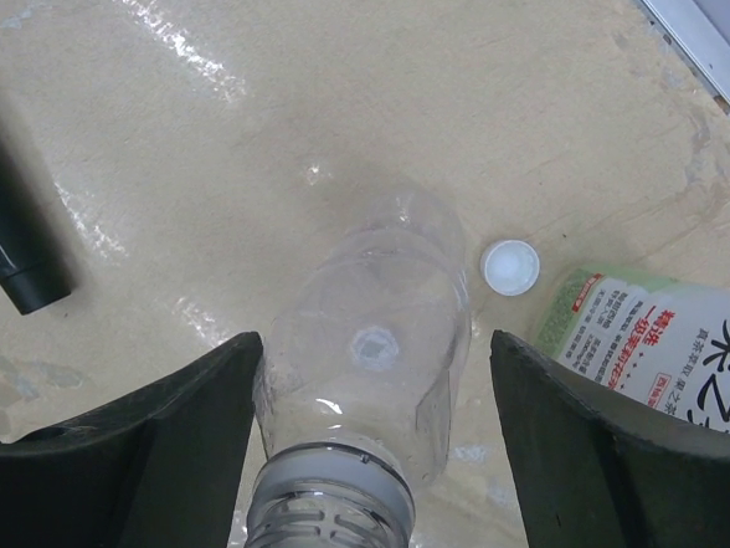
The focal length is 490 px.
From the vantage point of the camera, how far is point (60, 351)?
0.279m

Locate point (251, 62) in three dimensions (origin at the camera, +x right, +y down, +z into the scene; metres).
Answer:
(-0.059, -0.110, 0.258)

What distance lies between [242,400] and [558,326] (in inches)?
7.36

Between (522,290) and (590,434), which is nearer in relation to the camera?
(590,434)

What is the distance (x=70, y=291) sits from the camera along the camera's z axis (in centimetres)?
26.4

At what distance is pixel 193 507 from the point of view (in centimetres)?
9.6

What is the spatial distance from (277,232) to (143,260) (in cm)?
7.6

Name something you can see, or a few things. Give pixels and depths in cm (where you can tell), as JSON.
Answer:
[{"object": "glossy tabletop", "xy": [345, 102], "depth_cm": 26.3}, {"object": "upright clear ribbed bottle", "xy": [370, 351]}, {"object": "round white cap", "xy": [510, 266], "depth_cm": 26.7}]

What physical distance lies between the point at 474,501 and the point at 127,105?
308 mm

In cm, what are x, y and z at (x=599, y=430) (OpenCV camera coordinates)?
(3.7, 2.5, 7.5)

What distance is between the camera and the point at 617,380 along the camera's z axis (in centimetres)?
19.8

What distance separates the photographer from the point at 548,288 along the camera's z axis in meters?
0.285

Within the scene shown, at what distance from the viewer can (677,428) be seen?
73mm

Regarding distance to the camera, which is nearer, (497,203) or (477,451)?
(497,203)

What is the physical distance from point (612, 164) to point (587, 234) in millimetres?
41

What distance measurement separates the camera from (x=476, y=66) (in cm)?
26.3

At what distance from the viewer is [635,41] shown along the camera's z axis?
0.867ft

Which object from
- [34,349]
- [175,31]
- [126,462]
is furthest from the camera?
[34,349]
